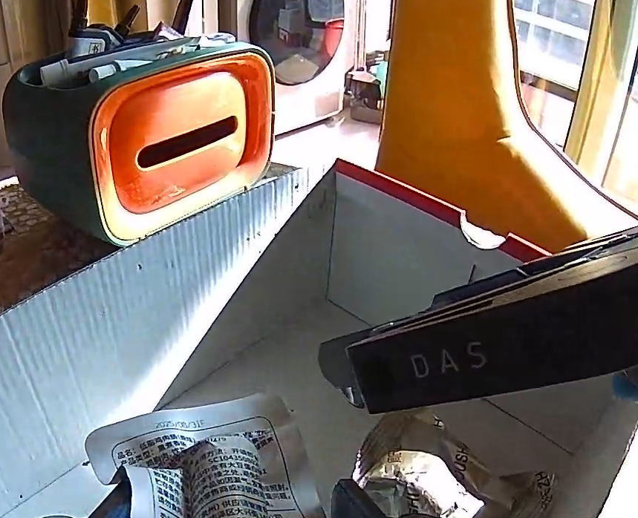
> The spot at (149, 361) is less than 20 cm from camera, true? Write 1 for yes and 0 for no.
0
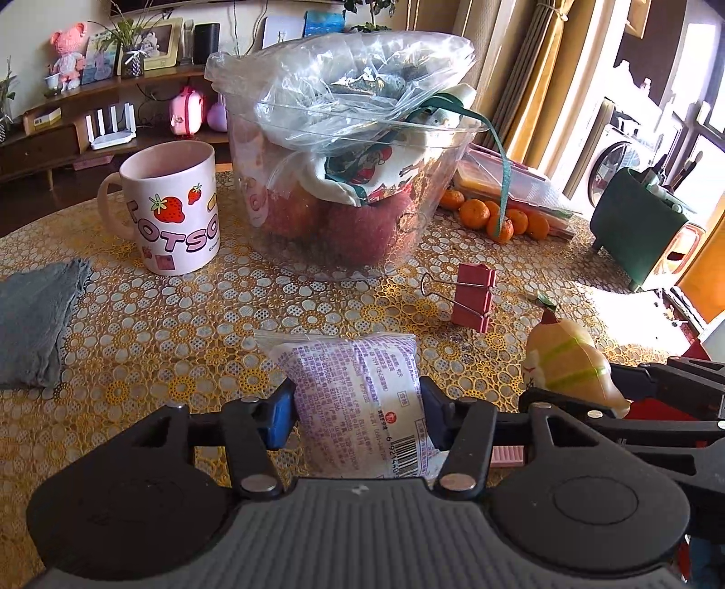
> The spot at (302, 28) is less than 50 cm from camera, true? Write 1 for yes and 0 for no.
0
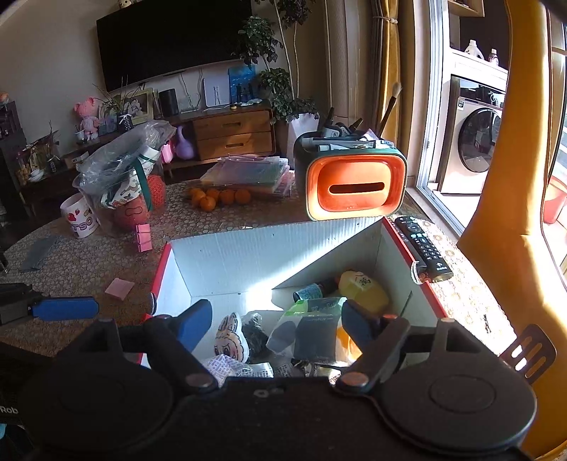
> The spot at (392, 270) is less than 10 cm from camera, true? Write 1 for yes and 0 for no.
0
